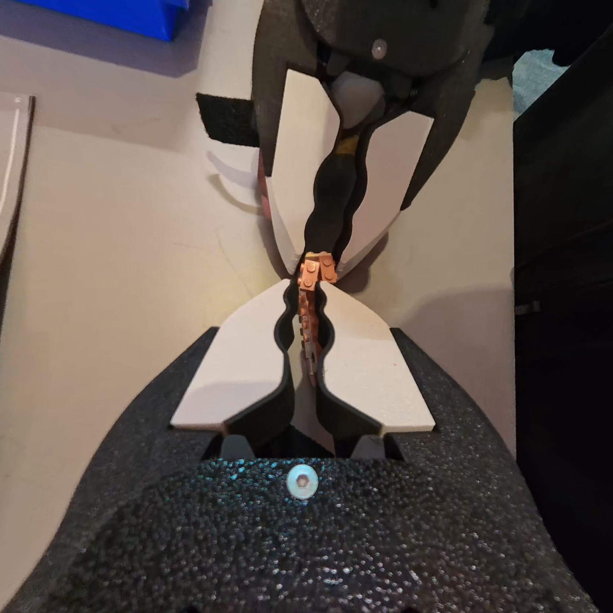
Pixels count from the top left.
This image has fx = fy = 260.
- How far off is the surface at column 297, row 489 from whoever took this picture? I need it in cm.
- That's 5.1 centimetres.
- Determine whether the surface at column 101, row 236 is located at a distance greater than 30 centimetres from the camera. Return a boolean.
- False
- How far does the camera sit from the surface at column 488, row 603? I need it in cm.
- Around 3.6 centimetres.
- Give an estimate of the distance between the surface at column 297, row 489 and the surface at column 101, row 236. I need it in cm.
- Around 17.9 centimetres, point to point.
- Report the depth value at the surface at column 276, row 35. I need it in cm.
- 9.9 centimetres, roughly.
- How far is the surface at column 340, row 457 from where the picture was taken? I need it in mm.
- Depth: 157 millimetres.
